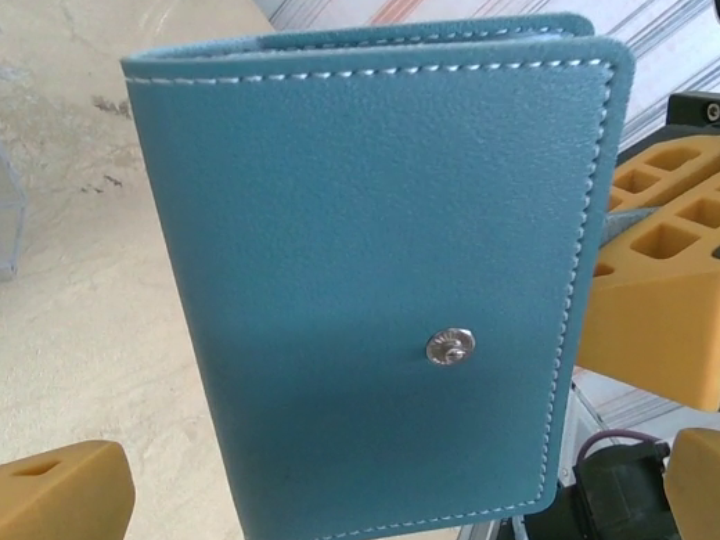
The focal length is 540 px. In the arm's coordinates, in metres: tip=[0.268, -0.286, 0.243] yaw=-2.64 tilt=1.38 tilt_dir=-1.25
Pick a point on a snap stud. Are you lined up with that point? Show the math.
Snap stud: pixel (449, 344)
Where the gripper would land if it went straight down: (351, 479)
Offset right in the picture ≈ -0.004 m
Offset up in the picture ≈ 0.013 m
Picture right, in the arm's axes = (cos(yaw), sin(yaw)) = (cos(-2.64), sin(-2.64)) = (-0.877, -0.481)
Picture up, in the arm's axes = (-sin(yaw), cos(yaw)) = (0.481, -0.877)
Move = offset right · picture right + offset up · picture up = -0.004 · (-0.877, -0.481) + 0.013 · (0.481, -0.877) = (0.010, -0.009) m
Goal = tip + move = (0.268, -0.286) + (0.010, -0.009) = (0.278, -0.295) m
Length of the move = √(0.010² + (-0.009)²) = 0.013 m
Lined up (within 0.02 m)? 0.013 < 0.02, so yes
